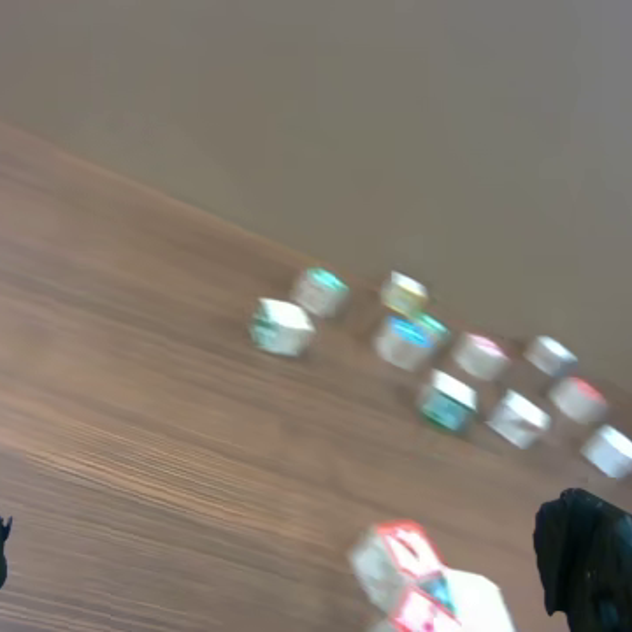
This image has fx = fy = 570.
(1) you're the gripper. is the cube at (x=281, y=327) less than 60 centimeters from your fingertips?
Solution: Yep
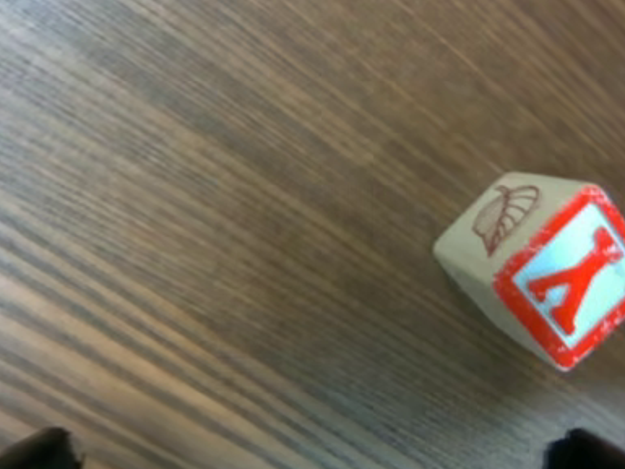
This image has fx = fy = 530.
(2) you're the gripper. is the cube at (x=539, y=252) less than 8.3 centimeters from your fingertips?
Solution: Yep
